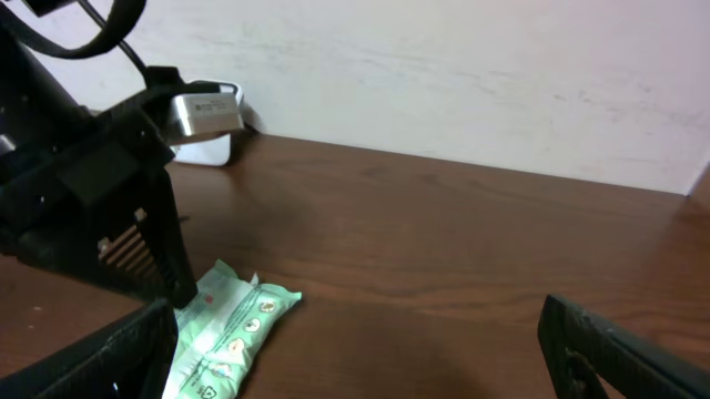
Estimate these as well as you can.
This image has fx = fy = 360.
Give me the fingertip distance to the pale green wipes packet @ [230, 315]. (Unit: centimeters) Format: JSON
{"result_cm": 19.1}
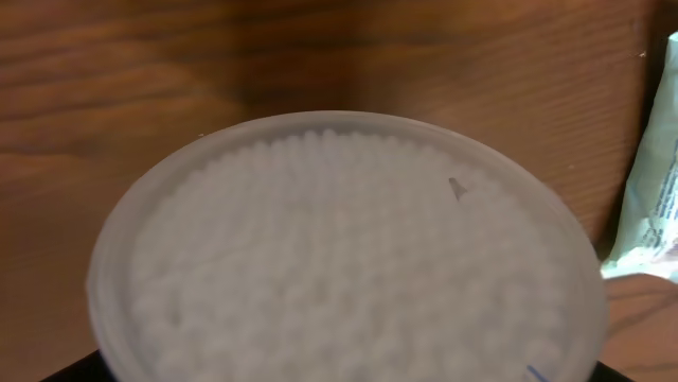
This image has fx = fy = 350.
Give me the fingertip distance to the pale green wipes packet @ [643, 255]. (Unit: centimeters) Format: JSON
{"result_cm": 17.3}
